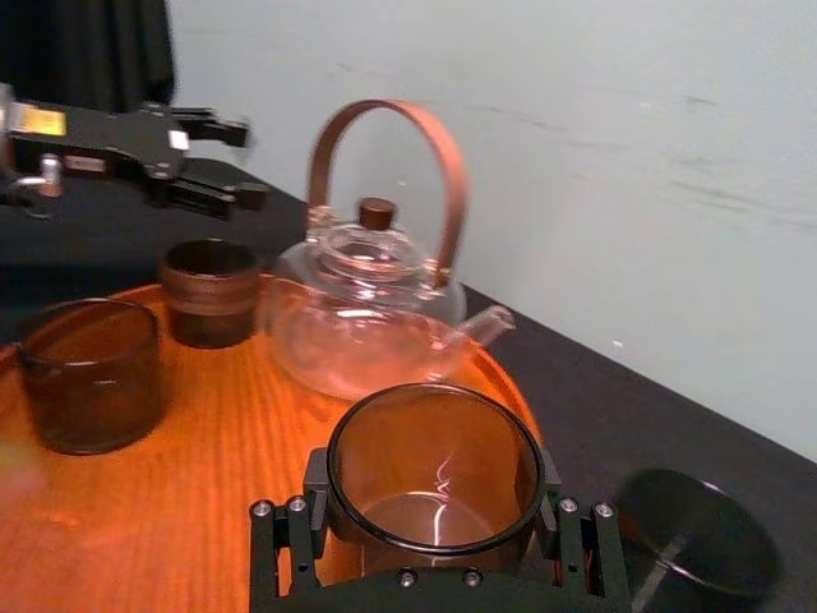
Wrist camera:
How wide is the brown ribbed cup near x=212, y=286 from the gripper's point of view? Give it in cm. Side to side, the width of the brown ribbed cup near x=212, y=286 is about 6.3 centimeters.
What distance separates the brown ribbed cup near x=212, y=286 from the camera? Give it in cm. Relative to the camera, the brown ribbed cup near x=212, y=286 sits at a depth of 34.7 centimeters.
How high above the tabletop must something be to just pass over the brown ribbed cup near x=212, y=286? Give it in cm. The top of the brown ribbed cup near x=212, y=286 is 6.0 centimeters above the tabletop.
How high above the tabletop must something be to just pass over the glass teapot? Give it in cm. The top of the glass teapot is 15.0 centimeters above the tabletop.
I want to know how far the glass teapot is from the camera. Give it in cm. Measured from the camera, the glass teapot is 31.8 centimeters away.
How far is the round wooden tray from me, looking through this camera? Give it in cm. The round wooden tray has a depth from the camera of 24.0 centimeters.
